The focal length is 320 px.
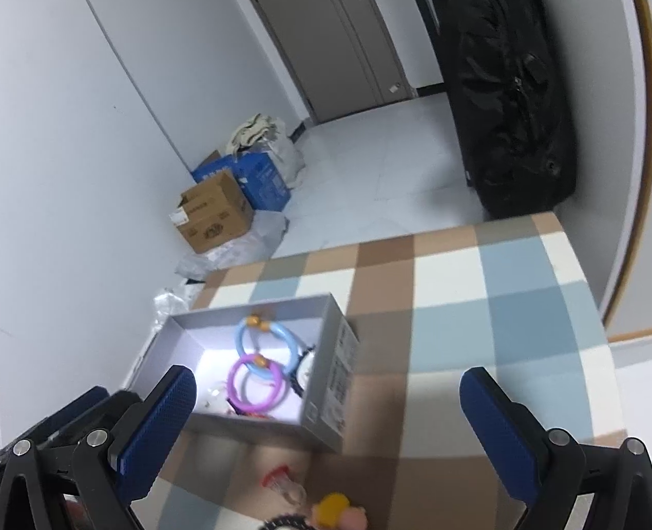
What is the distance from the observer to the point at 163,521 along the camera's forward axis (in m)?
0.175

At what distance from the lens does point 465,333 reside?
0.214 m

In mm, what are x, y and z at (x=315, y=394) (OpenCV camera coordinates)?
(-6, 74, 170)

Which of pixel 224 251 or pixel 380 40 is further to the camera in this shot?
pixel 380 40

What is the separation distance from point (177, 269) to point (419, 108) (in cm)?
176.8

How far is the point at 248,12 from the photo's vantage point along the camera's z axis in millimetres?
1763

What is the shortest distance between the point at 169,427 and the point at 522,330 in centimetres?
22.0

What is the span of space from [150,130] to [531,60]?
52.34 inches

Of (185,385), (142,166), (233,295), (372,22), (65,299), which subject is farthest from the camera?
(372,22)

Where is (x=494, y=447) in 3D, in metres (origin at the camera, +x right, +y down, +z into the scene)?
(0.049, 0.052, 0.070)

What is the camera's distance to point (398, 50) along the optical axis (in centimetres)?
185.0

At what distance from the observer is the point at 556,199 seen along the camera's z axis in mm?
370

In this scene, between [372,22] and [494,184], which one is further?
[372,22]

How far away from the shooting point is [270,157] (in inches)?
56.34

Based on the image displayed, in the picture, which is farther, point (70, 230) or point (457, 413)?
point (70, 230)

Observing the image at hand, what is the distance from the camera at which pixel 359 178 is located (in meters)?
1.416

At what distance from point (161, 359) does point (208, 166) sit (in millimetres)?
1185

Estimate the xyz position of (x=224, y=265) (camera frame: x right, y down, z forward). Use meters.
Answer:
(-0.357, -0.001, 1.072)

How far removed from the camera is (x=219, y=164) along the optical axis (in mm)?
1249

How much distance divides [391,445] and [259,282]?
0.821 feet

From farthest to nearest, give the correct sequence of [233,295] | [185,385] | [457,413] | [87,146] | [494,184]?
[87,146], [494,184], [233,295], [457,413], [185,385]

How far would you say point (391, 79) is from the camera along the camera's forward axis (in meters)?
2.034

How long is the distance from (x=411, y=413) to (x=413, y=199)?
1040mm
